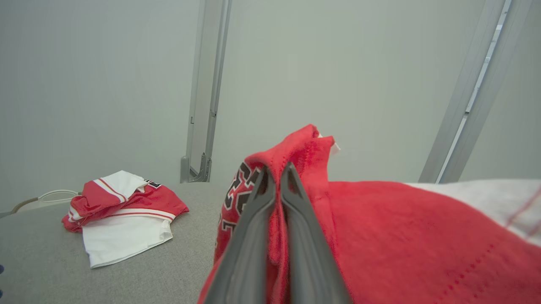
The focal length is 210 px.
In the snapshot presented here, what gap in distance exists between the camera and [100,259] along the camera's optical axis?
29.8 cm

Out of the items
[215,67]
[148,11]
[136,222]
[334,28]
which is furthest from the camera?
[215,67]

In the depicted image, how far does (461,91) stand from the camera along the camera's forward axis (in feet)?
1.472

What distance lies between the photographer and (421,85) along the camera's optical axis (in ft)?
1.610

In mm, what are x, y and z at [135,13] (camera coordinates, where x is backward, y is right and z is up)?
(-744, -492, 503)

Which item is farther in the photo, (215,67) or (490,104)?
(215,67)

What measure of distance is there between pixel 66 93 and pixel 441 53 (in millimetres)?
1128

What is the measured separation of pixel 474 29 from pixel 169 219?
2.420ft

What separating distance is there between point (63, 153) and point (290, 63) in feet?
3.007

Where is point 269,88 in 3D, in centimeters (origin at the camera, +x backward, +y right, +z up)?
(-81.4, -0.2, 24.2)

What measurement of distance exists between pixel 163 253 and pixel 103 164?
76.7 centimetres

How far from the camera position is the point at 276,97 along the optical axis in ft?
2.613

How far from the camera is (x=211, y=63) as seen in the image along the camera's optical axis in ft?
3.249

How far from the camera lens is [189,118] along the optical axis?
1.050 metres

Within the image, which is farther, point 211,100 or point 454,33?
point 211,100

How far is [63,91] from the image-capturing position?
69.6 cm

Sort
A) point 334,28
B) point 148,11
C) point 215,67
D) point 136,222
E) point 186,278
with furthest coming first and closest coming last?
1. point 215,67
2. point 148,11
3. point 334,28
4. point 136,222
5. point 186,278

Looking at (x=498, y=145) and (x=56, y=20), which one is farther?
(x=56, y=20)

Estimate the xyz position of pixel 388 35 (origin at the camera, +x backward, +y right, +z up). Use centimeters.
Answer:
(-52.2, 30.0, 29.3)

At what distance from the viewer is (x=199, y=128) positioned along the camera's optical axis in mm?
1111

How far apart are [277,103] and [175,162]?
652 millimetres

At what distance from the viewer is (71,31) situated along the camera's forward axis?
648mm

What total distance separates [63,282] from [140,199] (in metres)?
0.173
